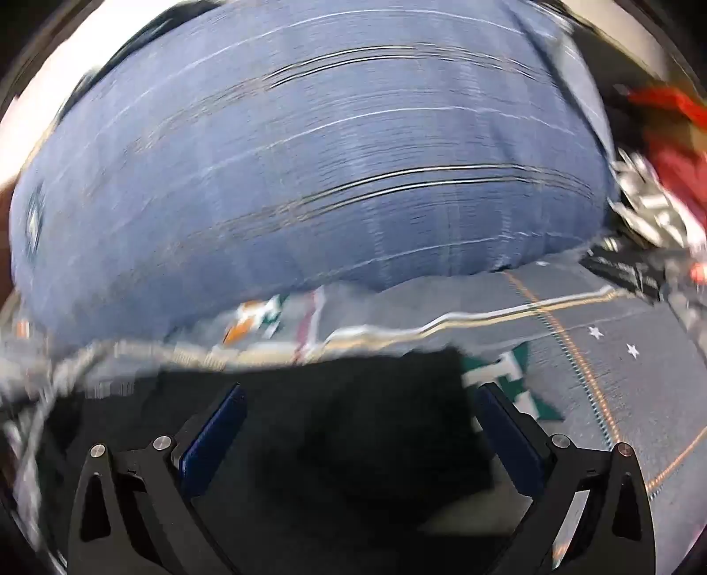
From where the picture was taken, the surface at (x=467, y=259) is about 28.8 cm away.
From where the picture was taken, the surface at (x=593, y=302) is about 19.7 cm away.
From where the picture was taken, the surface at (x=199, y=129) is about 20.7 cm away.
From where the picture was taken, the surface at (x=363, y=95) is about 20.9 cm away.
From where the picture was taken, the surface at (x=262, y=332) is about 25.2 cm away.
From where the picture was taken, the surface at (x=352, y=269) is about 28.2 cm away.
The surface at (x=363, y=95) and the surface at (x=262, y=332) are 25.6 cm apart.
